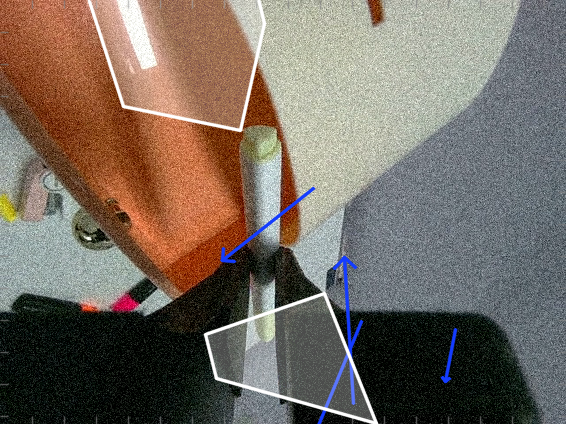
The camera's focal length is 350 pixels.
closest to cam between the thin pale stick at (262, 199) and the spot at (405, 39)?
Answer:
For the thin pale stick at (262, 199) versus the spot at (405, 39), closer to the camera is the thin pale stick at (262, 199).
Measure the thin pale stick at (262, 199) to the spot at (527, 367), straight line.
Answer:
The vector from the thin pale stick at (262, 199) to the spot at (527, 367) has a length of 68.1 centimetres.
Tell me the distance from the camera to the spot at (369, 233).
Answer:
The distance between the camera and the spot at (369, 233) comes out to 77.9 centimetres.
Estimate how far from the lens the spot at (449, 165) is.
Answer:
From where the picture was taken, the spot at (449, 165) is about 51.1 centimetres away.
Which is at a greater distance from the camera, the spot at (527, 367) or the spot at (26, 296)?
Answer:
Looking at the spot at (527, 367) and the spot at (26, 296), the one further back is the spot at (527, 367).
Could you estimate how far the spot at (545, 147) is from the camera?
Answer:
Along the camera's viewing axis, the spot at (545, 147) is 39.1 centimetres out.
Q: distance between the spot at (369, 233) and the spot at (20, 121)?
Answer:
Straight-line distance, the spot at (369, 233) to the spot at (20, 121): 74.1 centimetres.
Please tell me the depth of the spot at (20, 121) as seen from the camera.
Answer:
The spot at (20, 121) lies at roughly 9.7 centimetres from the camera.
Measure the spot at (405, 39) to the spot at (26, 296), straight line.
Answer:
As the crow flies, the spot at (405, 39) to the spot at (26, 296) is 45.8 centimetres.
